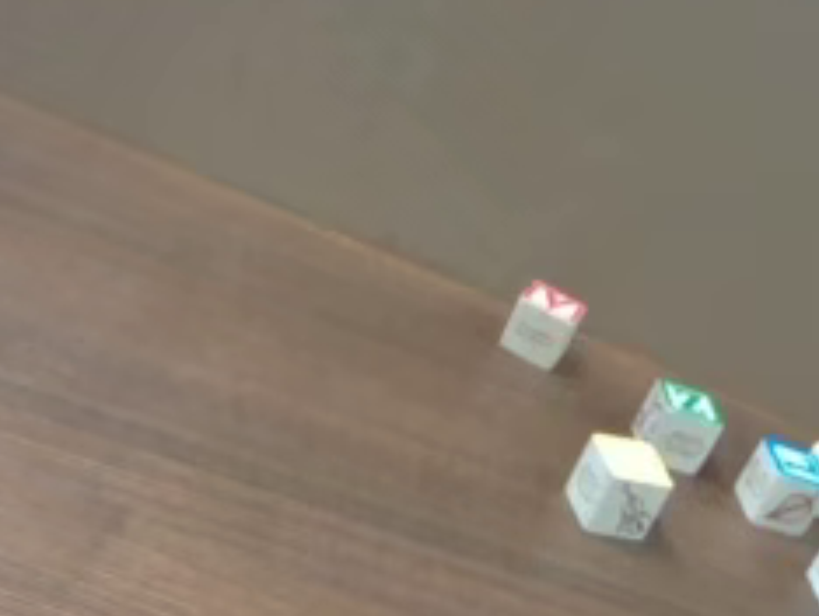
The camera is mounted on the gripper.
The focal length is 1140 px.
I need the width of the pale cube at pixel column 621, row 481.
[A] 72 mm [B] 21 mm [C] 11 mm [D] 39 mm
D
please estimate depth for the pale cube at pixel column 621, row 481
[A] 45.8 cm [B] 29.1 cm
A
